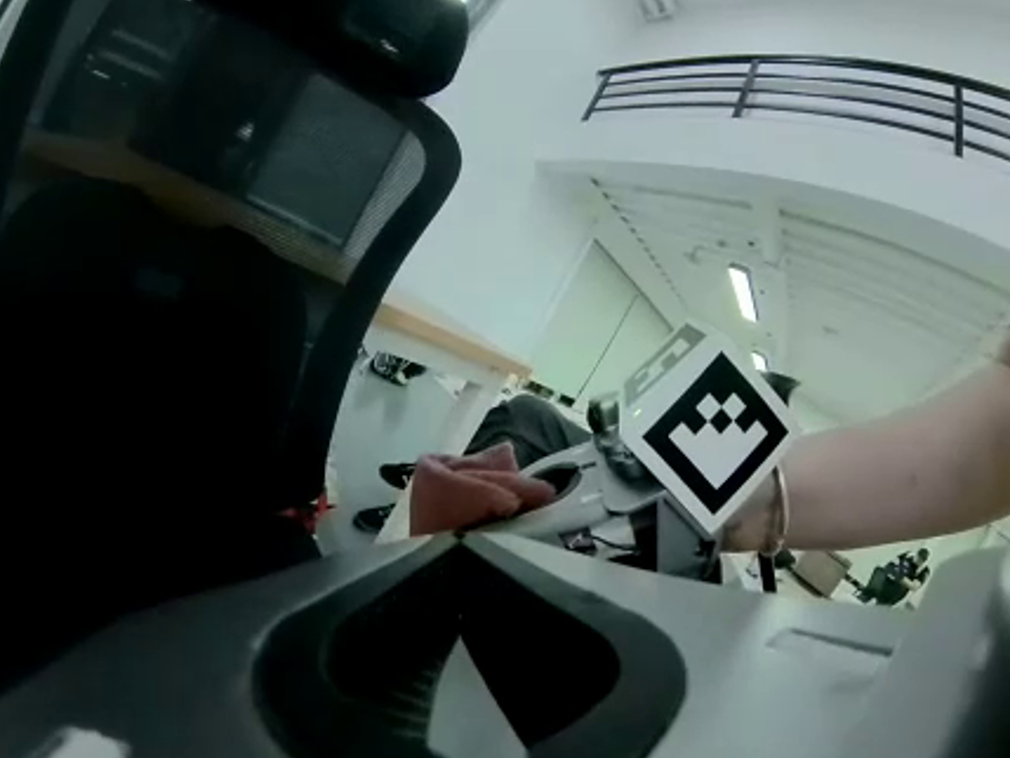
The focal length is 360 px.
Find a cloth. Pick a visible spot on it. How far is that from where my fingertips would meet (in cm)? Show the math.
Where the fingertips would meet: at (482, 529), depth ≈ 11.0 cm
Cloth: at (467, 488), depth ≈ 19.4 cm
Forward = object depth - fingertip depth = 19.4 - 11.0 = 8.4 cm
Right of the fingertips ≈ -0.3 cm
Down from the fingertips ≈ 1.6 cm
Total distance = √(forward² + right² + down²) = √(8.4² + (-0.3)² + 1.6²) = 8.6 cm
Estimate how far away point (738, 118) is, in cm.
170.4
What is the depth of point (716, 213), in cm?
255.2
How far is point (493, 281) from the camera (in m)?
3.374
